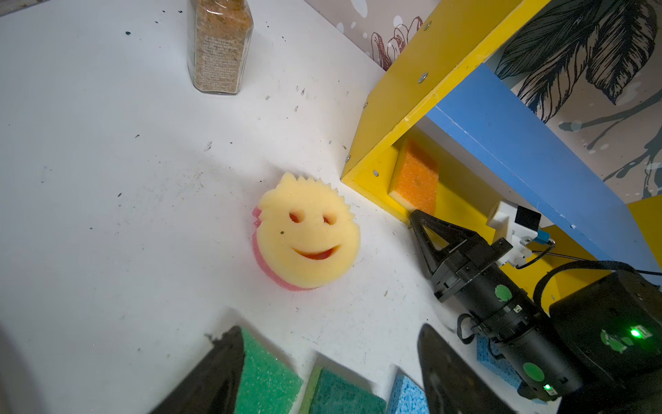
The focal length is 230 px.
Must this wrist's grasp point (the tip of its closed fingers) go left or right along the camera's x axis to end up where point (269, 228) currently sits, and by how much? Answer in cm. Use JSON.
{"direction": "left", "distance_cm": 5.1}

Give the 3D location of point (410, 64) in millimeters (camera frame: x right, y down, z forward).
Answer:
(96, -153, 278)

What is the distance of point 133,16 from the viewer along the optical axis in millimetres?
258

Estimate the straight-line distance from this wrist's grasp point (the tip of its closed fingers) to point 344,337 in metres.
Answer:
0.159

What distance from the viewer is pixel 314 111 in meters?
0.340

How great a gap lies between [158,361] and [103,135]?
0.587ft

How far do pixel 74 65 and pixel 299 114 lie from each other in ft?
0.723

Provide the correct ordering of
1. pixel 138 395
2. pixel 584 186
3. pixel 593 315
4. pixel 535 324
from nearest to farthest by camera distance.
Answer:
1. pixel 138 395
2. pixel 593 315
3. pixel 535 324
4. pixel 584 186

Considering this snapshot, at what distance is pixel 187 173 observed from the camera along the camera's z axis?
0.726 ft

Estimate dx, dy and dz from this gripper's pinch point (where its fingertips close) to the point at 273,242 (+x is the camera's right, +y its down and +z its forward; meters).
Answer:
(-0.047, -0.019, 0.103)

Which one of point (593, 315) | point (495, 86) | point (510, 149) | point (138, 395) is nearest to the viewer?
point (138, 395)

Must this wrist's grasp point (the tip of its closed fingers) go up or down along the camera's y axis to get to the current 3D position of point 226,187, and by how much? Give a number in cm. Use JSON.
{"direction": "up", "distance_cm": 6.4}

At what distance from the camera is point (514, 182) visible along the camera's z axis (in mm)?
236

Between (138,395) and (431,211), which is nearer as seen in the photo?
(138,395)

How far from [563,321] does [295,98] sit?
0.365 m

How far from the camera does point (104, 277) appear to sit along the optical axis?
6.56 inches

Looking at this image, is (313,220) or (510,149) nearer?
(313,220)

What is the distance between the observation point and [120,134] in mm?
207

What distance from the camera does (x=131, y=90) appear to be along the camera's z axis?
0.740 ft

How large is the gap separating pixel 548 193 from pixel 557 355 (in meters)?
0.149

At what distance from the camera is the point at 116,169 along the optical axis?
0.195 m

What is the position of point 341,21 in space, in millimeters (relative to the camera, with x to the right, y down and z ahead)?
(25, -356, 492)

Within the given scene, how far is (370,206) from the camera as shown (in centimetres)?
32.1

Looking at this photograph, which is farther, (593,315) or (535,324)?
(535,324)

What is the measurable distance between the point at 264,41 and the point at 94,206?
0.294 m

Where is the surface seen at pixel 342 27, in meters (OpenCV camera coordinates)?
(0.027, -0.349, 0.499)

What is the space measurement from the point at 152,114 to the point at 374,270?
0.282 m
